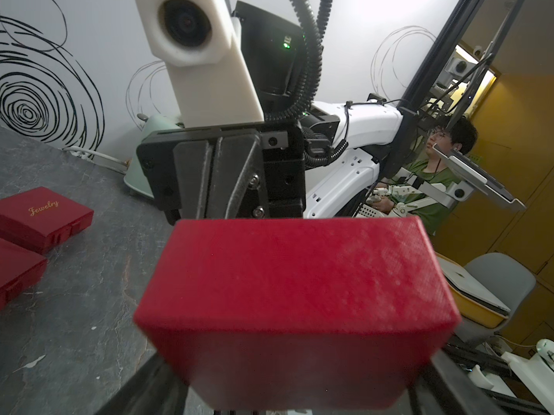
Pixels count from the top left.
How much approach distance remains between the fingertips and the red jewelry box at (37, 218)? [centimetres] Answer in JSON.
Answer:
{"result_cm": 23.2}
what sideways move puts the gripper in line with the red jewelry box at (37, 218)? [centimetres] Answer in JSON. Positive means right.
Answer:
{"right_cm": -34.7}
